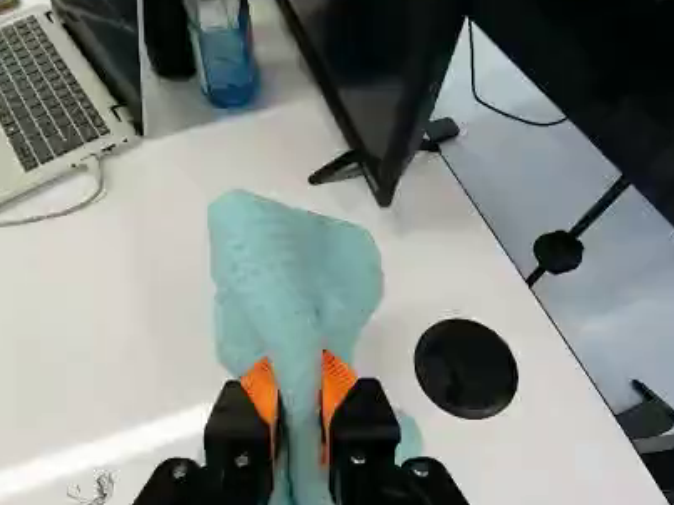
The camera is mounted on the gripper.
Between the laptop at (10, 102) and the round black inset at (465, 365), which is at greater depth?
The laptop.

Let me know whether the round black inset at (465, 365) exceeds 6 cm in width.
Yes.

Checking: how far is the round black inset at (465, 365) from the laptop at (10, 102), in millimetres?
595 mm.

